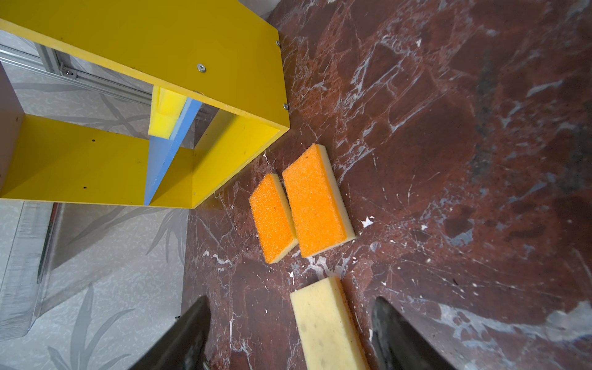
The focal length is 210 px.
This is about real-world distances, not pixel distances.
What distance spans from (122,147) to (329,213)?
0.67 metres

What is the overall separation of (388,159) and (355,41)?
0.15 metres

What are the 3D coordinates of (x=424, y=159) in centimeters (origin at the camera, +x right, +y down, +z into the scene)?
(11.8, -2.2, 18.1)

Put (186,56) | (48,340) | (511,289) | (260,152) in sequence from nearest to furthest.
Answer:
1. (511,289)
2. (186,56)
3. (260,152)
4. (48,340)

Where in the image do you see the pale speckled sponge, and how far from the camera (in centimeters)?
[327, 323], 21.5 centimeters

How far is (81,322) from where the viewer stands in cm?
60.5

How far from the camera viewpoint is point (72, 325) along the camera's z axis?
0.59 meters

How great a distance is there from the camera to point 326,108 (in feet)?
0.91

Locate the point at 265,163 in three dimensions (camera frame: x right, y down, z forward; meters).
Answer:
(-0.043, -0.040, 0.385)

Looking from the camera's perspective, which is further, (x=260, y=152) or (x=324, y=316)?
(x=260, y=152)

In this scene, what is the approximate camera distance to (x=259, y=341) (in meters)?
0.34

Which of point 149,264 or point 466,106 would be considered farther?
point 149,264

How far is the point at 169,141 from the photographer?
14.08 inches

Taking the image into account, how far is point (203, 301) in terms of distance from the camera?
0.09 m

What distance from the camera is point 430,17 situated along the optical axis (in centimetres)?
18.8

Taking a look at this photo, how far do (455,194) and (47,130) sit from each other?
0.82 metres

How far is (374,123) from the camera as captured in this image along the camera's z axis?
0.724 feet

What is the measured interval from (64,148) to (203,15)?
52.9cm
